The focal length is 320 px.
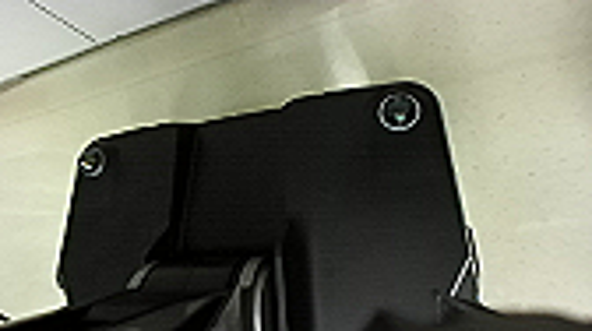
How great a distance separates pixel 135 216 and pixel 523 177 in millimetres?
724

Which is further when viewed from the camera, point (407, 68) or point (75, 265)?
point (407, 68)

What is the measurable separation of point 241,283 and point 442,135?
0.310m

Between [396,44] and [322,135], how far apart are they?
43.3cm

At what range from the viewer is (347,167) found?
43.7 centimetres

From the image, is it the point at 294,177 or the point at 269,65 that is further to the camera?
the point at 269,65

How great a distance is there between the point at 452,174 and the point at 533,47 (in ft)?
1.568

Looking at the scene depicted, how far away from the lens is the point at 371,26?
777 mm

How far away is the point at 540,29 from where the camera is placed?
67.2 cm

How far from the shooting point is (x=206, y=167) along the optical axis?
0.556m

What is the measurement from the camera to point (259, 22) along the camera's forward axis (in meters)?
0.866

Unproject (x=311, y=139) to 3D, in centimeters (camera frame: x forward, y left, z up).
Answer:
(46.1, -2.4, 3.8)

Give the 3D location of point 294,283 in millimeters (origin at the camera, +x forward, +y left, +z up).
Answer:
(405, 1, -151)

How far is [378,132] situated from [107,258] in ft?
1.555

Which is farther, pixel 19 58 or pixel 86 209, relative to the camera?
pixel 19 58

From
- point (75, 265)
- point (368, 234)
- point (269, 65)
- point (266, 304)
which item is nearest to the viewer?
point (266, 304)

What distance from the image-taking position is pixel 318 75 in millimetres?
794

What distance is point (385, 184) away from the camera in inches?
16.54

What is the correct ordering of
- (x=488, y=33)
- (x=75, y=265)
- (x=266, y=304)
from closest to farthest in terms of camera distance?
(x=266, y=304)
(x=75, y=265)
(x=488, y=33)

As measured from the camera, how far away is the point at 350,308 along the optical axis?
1.279 ft

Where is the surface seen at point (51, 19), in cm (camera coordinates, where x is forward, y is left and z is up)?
(81.0, 62.2, 37.3)

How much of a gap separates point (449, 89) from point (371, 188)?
0.417m

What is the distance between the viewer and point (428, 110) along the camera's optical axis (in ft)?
1.404
